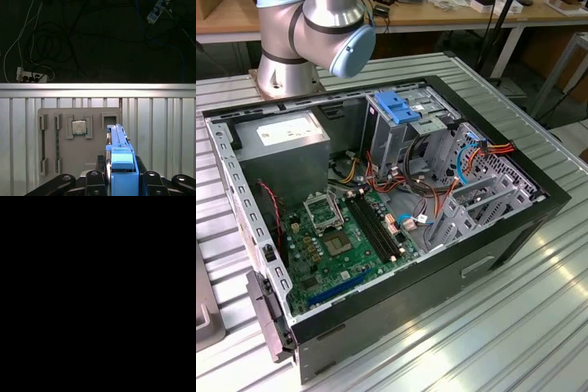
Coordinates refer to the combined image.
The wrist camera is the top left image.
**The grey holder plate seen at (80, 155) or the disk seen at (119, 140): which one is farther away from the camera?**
The farther one is the grey holder plate.

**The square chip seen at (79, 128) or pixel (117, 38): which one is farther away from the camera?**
The farther one is pixel (117, 38).

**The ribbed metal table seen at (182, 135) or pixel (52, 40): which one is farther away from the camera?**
The farther one is pixel (52, 40).

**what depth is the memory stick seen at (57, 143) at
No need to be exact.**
About 39 centimeters.

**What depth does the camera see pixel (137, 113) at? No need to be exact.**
Estimated at 42 centimeters.

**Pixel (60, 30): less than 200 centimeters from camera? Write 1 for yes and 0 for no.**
1

